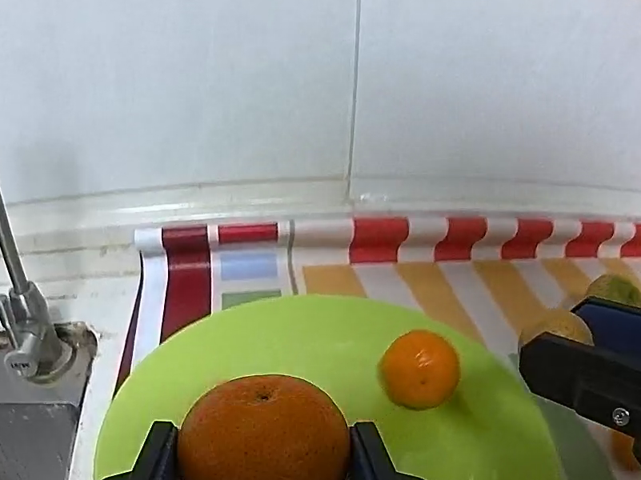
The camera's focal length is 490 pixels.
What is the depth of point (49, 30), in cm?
26.0
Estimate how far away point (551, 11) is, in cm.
26.8
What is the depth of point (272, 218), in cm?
34.1
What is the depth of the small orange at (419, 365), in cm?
24.8
